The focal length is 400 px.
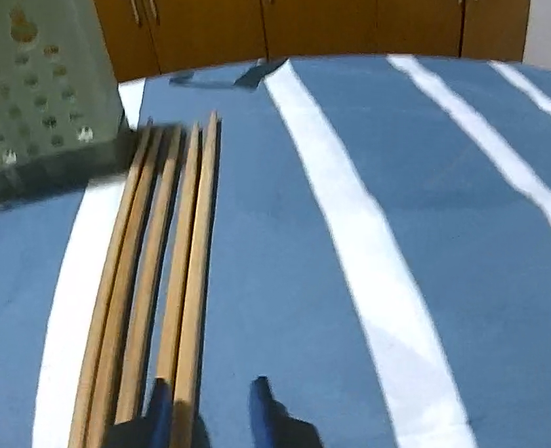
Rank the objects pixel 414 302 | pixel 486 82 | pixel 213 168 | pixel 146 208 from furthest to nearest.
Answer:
pixel 486 82, pixel 213 168, pixel 146 208, pixel 414 302

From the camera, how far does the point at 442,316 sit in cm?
15.2

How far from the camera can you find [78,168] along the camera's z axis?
230 millimetres

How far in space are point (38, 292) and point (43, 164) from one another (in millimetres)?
95

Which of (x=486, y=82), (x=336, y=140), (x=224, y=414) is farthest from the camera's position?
(x=486, y=82)

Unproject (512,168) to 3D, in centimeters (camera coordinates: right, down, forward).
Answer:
(15.9, -4.3, 23.5)

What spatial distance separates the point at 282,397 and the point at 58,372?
0.297 ft

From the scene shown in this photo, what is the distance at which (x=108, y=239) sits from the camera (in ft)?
0.633

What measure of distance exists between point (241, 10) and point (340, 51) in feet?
1.263

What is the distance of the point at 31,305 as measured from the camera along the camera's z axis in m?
0.162

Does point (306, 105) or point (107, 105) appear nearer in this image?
point (107, 105)

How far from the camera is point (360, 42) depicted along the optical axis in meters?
1.371

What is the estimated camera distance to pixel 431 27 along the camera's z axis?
4.439 ft

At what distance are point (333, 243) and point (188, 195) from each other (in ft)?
0.260

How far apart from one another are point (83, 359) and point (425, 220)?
17.0 cm

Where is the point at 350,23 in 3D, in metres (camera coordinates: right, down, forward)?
(0.291, -0.730, 1.318)

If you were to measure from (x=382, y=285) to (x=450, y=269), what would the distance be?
36 mm

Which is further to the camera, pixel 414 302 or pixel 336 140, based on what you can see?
pixel 336 140

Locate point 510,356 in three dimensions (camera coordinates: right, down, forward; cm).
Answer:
(9.7, 4.8, 13.7)

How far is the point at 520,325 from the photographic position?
0.483 ft

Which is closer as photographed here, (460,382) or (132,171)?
(460,382)

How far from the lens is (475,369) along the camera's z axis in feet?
0.439

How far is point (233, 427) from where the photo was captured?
0.399 ft
